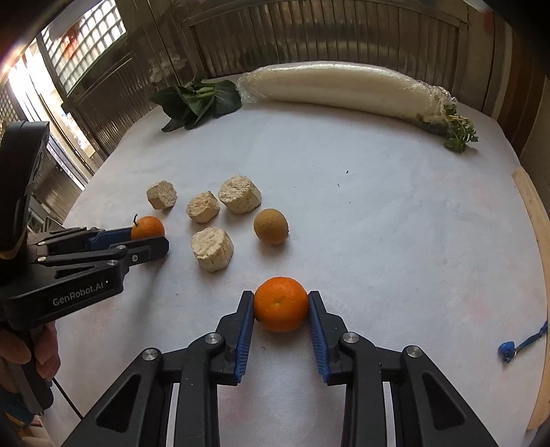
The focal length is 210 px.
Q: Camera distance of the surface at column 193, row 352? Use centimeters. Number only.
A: 6.8
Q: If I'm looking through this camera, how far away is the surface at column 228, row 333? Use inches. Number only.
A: 3.2
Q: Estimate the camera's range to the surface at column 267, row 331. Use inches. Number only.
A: 4.9
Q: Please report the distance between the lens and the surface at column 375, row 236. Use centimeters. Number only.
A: 14.1
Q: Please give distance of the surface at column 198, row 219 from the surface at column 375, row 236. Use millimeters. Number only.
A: 140
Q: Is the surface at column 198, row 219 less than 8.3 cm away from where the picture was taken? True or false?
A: False.
